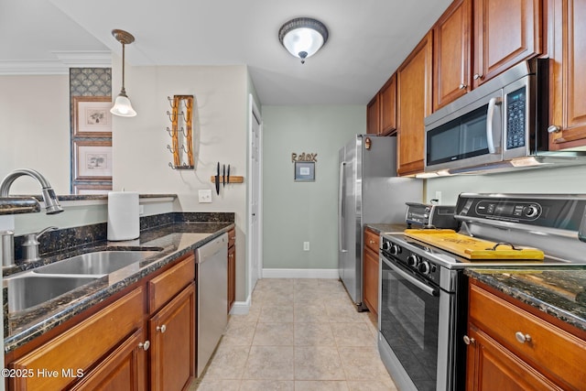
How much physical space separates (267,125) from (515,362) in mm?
3234

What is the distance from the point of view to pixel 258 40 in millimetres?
2045

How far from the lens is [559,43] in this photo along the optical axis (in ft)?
3.29

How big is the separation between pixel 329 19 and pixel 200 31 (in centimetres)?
96

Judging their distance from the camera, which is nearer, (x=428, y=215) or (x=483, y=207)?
(x=483, y=207)

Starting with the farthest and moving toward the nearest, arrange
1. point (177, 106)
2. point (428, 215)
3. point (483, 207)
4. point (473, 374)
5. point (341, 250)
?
point (341, 250) → point (177, 106) → point (428, 215) → point (483, 207) → point (473, 374)

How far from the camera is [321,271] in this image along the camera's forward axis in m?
3.49

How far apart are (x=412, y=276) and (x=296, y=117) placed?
8.79 ft

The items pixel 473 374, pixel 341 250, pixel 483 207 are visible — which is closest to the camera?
pixel 473 374

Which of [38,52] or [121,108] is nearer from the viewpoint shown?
[121,108]

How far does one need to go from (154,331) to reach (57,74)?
3.18 meters

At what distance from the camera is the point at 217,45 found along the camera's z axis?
2.12 meters

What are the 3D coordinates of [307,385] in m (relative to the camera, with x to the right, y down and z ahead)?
(0.09, 1.19, 1.60)

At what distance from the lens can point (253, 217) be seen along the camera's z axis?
304 cm

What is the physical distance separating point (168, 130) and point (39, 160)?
5.07ft

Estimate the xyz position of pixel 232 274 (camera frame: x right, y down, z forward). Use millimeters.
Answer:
(-567, 733, 2379)

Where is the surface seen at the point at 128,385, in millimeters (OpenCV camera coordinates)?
(-595, 690, 926)

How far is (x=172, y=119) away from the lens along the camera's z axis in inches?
94.9

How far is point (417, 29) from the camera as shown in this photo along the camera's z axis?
188 cm

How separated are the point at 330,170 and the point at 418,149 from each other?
1.50m

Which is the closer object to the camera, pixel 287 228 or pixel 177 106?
pixel 177 106

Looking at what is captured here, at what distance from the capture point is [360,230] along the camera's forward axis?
98.6 inches

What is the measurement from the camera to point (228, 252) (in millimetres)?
2242
